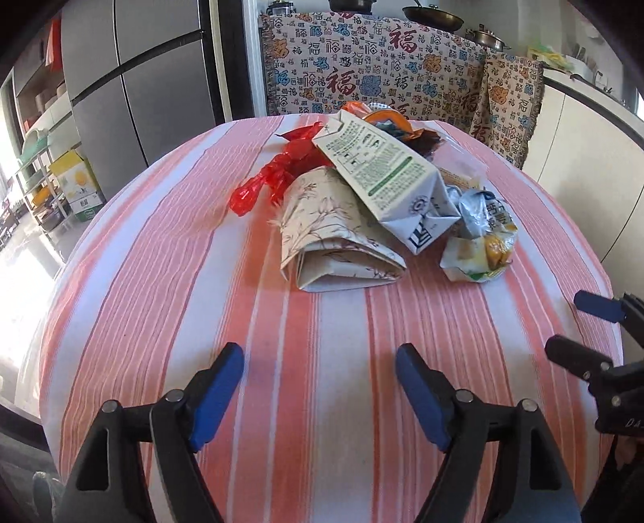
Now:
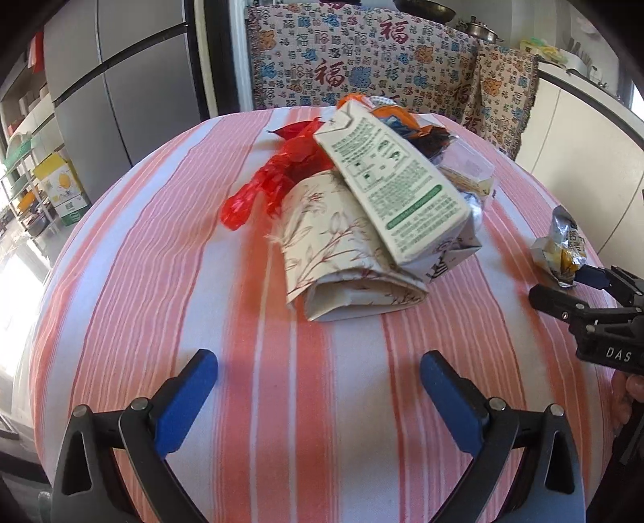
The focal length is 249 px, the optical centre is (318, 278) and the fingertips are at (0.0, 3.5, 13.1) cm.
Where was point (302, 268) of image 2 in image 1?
[293, 241]
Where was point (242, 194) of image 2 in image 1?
[248, 184]
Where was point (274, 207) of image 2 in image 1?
[277, 198]
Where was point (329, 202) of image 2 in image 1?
[320, 190]
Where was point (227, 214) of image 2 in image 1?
[234, 200]
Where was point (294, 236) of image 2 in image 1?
[290, 218]
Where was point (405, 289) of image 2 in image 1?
[384, 262]
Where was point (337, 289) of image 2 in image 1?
[323, 260]
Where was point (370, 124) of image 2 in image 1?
[357, 125]
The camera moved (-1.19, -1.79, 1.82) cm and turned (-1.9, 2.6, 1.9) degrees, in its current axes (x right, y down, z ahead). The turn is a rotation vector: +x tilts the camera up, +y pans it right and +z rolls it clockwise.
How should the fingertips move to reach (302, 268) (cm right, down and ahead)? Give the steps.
In image 1: (293, 241)
Lens distortion: small
With the camera's turn undone = (293, 241) rotated by (1.9, -2.6, -1.9) degrees = (280, 233)
Shift in y = 233 - 268 = -35 px
Pixels from centre = 233 - 278 = -45 px
Depth = (focal length * move down - pixels from centre * move ahead) / shift = (249 * (-1.79) - (-45) * 1.82) / (-35) = (-445.71 - (-81.9)) / (-35) = -363.81 / (-35) = 10.4 cm
Right of the camera = (x - centre x) * depth / focal length = (302 - 318) * 10.4 / 249 = -0.7 cm
Down from the camera = (y - centre y) * depth / focal length = (268 - 278) * 10.4 / 249 = -0.4 cm
Offset = (right, down, depth) - fingertips = (-0.7, -0.4, 10.4) - (0.0, 3.5, 13.1) = (-0.7, -3.9, -2.7) cm
Would closing now pinch that exact spot? no
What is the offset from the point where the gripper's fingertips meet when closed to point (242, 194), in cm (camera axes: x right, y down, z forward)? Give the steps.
In image 1: (248, 184)
Lens distortion: too large to triangulate
Depth by eye ≈ 14.1 cm
Right of the camera ≈ -4.7 cm
Down from the camera ≈ -5.1 cm
Offset = (right, down, depth) - fingertips = (-4.7, -5.1, 14.1) - (0.0, 3.5, 13.1) = (-4.7, -8.6, 1.0) cm
Would closing now pinch that exact spot? no
